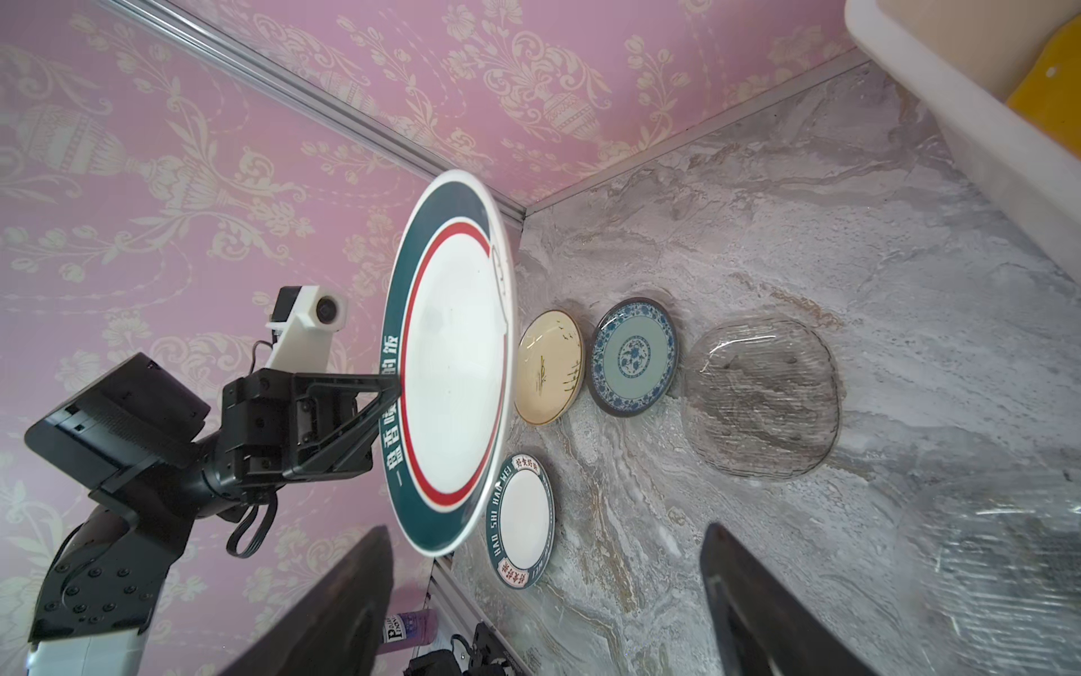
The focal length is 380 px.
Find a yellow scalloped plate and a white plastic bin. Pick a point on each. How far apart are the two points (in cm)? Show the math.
Yellow scalloped plate: at (549, 348), depth ≈ 65.2 cm
White plastic bin: at (959, 50), depth ≈ 24.8 cm
Offset across the image ≈ 33.1 cm
Depth offset = 65.2 - 24.8 = 40.4 cm
Total distance = √(offset across the image² + depth offset²) = √(33.1² + 40.4²) = 52.2 cm
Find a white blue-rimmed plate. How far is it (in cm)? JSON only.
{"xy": [448, 320], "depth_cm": 22.9}
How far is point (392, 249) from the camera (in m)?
0.756
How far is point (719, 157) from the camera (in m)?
0.484
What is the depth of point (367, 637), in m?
0.083
